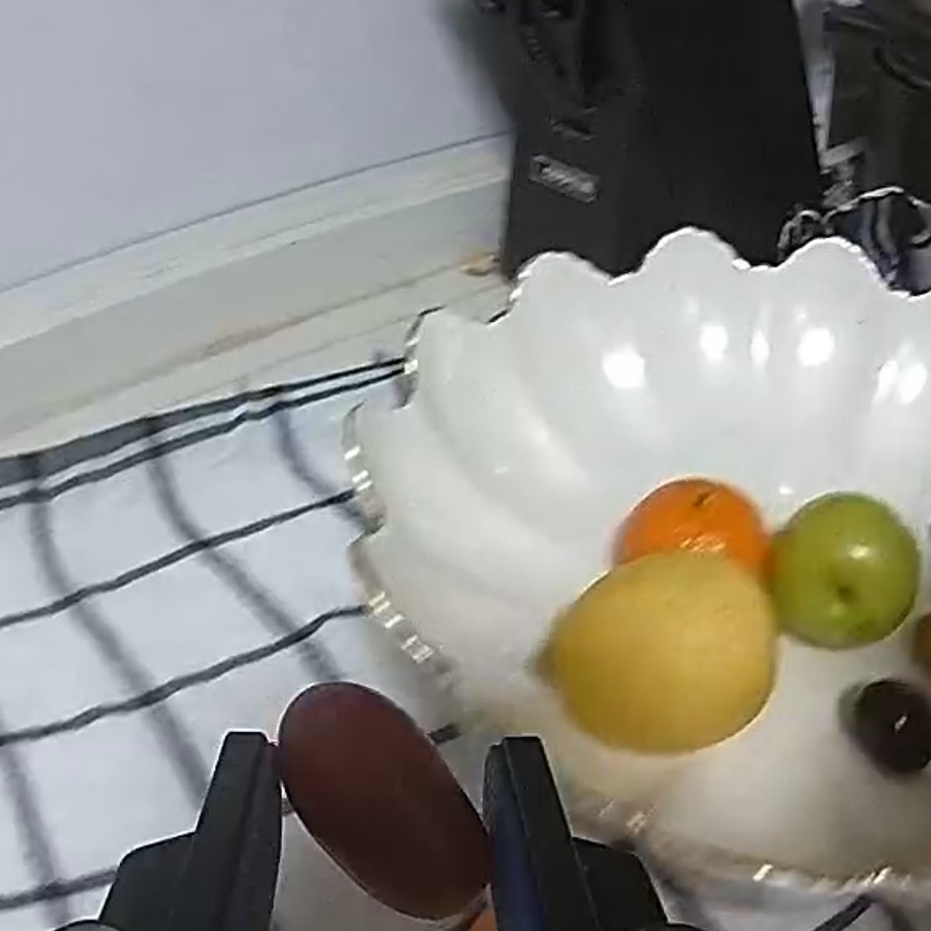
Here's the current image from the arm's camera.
Does the width of the yellow fruit at 666,658 exceed 4 inches? Answer yes or no.
Answer: No.
how far is it the yellow fruit at 666,658 to the white scalloped bowl at 792,381
In inches, please. No need to be exact.
Answer: 7 inches.
Range to the green apple at 845,562? In inches, please. No need to be exact.
Answer: 11 inches.
